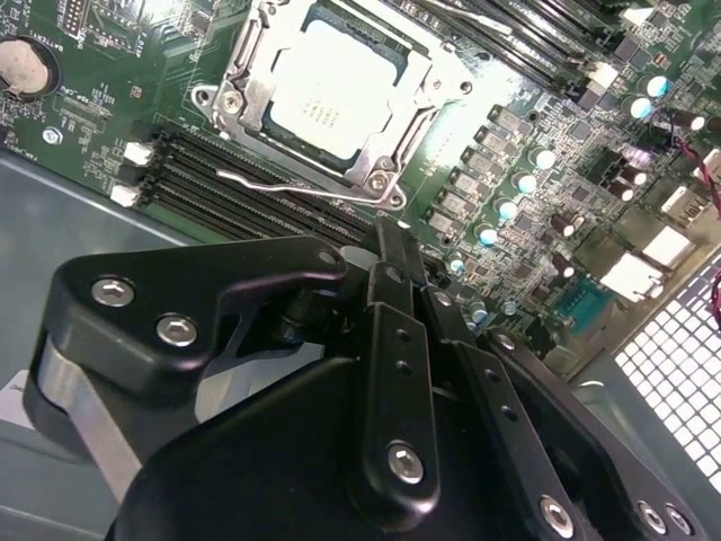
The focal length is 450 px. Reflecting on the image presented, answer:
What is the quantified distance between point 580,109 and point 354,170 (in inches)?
3.99

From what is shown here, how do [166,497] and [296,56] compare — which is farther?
[296,56]

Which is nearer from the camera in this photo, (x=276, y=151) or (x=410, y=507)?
(x=410, y=507)

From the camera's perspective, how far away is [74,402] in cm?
7.1

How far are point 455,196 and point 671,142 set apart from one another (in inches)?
3.47

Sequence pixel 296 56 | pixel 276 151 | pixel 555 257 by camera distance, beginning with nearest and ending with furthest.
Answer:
pixel 296 56 → pixel 276 151 → pixel 555 257

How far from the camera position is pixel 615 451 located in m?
0.091

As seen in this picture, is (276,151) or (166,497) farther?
(276,151)

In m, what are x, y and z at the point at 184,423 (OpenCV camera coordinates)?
(-0.027, 0.024, 0.069)

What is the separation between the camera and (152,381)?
0.066m

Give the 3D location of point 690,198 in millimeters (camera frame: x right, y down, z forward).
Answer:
(145, -30, 193)

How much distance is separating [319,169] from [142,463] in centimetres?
15.6

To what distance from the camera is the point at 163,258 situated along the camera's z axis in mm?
84

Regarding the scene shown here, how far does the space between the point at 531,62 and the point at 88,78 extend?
0.603 ft

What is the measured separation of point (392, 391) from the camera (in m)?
0.075

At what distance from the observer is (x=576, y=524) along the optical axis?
6.6cm

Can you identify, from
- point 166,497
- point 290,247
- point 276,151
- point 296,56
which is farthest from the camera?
point 276,151

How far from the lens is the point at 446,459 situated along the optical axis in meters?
0.076

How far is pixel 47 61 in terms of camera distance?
17.9 centimetres

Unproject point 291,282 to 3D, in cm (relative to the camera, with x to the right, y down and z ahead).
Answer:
(-1.5, 0.3, 9.9)

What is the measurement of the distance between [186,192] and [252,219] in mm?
32

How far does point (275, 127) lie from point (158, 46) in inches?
2.22

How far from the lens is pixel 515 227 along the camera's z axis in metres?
0.216
